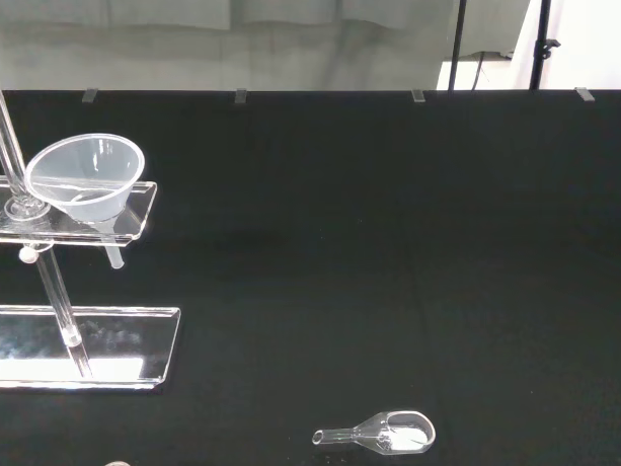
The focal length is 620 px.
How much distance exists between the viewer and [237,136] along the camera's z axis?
951 millimetres

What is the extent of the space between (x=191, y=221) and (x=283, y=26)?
58.8 centimetres

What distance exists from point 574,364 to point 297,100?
615 mm

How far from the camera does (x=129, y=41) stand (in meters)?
1.201

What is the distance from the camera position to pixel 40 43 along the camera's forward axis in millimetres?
1185

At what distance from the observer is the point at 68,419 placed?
56.8 cm

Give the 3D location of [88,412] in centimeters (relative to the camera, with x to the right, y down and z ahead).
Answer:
(-20.4, 16.6, 57.5)

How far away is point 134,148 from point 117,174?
35 millimetres

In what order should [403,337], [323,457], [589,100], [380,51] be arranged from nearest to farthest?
1. [323,457]
2. [403,337]
3. [589,100]
4. [380,51]

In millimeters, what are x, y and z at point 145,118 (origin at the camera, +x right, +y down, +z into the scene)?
(-261, -183, 985)

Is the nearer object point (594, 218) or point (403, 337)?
point (403, 337)

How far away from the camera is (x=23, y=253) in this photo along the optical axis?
0.516 meters

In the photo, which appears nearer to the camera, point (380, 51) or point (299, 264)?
point (299, 264)

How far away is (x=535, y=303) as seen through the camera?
69.4 centimetres

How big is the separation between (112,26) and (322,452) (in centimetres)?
94.0

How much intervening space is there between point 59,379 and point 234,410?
17.4cm

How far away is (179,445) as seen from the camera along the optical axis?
1.809ft

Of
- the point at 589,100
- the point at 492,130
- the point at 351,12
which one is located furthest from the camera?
the point at 351,12

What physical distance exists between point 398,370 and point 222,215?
31.6 centimetres

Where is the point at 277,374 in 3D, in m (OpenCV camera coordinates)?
(-0.033, 0.140, 0.611)

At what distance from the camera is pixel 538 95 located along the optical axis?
107.2cm

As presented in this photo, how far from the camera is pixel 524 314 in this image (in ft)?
2.231

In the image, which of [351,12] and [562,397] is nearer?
[562,397]
